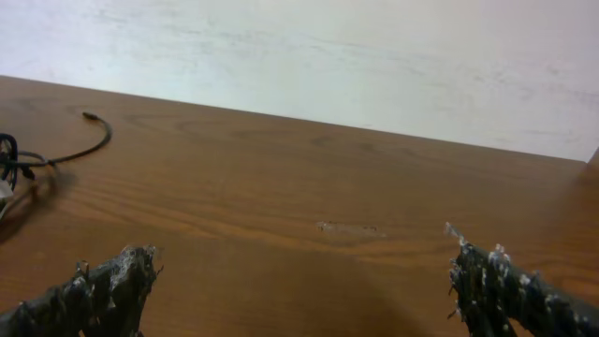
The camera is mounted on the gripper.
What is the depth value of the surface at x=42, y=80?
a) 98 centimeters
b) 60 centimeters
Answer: b
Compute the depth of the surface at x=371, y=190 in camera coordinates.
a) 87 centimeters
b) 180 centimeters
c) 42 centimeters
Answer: c
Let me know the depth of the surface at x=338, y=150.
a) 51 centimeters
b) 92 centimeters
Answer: a
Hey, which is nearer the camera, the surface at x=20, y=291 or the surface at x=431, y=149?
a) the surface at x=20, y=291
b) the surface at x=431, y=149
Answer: a
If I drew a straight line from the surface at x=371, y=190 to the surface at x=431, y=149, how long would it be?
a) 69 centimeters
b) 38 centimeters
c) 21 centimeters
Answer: c
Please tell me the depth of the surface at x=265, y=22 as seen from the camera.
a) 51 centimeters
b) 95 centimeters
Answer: a
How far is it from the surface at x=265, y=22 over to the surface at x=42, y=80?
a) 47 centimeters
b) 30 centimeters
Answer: a
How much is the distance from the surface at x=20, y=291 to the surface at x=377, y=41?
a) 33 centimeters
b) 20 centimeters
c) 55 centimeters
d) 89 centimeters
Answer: c
